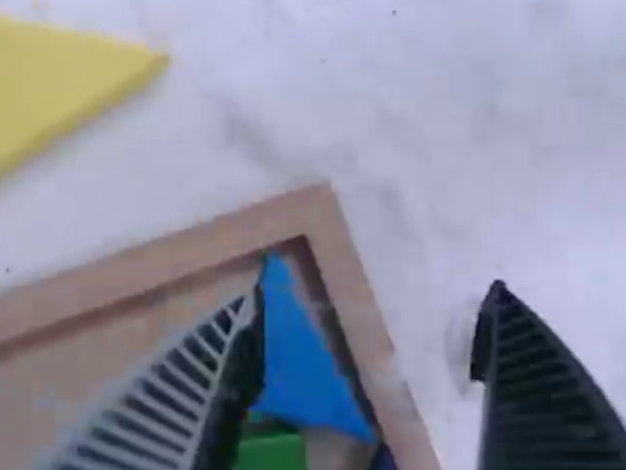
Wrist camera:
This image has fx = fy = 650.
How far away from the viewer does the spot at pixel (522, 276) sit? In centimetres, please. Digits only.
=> 16.2
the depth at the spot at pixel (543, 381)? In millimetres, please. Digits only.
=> 103
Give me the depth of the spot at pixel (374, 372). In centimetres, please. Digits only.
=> 14.8
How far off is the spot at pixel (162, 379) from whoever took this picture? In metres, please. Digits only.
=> 0.099
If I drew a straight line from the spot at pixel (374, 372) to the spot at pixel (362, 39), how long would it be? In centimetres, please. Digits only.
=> 7.9
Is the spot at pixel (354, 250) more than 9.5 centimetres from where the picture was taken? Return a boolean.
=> True
